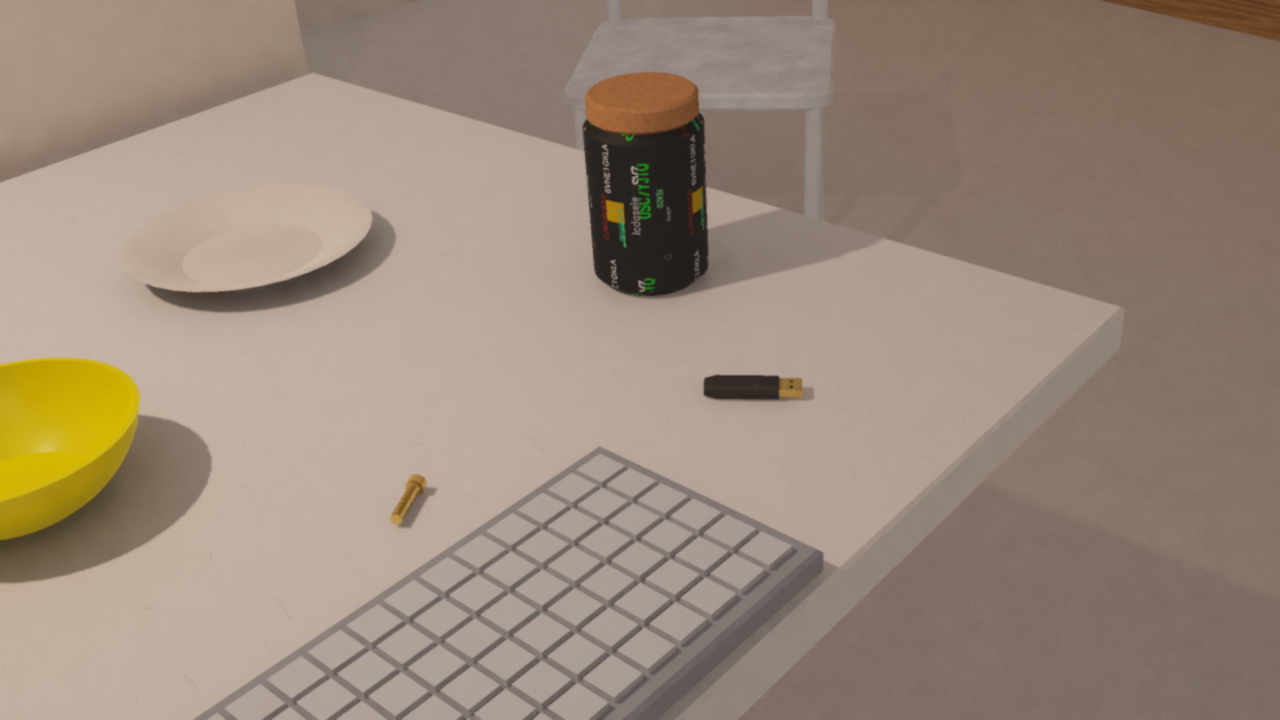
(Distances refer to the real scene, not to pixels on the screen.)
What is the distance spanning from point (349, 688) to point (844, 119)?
2.890 meters

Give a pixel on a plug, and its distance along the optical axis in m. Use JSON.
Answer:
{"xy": [751, 387], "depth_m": 0.682}

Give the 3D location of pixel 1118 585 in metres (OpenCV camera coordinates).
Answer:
(0.633, 0.299, 1.755)

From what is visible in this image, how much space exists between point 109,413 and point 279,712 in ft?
0.792

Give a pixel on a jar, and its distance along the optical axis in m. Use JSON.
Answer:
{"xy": [646, 182], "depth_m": 0.746}

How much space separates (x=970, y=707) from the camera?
5.202 ft

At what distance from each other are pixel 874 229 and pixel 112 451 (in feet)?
7.355

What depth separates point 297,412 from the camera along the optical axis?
701 millimetres

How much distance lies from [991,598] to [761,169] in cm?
147.4

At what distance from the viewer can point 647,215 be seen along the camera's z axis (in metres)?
0.756

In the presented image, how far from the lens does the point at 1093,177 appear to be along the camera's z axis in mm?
2867

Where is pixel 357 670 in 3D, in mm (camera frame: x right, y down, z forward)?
(-108, 119, 509)

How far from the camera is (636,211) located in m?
0.755

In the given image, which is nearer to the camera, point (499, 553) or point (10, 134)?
point (499, 553)

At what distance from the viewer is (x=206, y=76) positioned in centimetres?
113.4

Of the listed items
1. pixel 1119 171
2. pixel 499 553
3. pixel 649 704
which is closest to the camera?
pixel 649 704

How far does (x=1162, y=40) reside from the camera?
11.832 ft

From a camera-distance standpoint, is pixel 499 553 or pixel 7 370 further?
pixel 7 370

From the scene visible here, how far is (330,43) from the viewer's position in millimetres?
4003
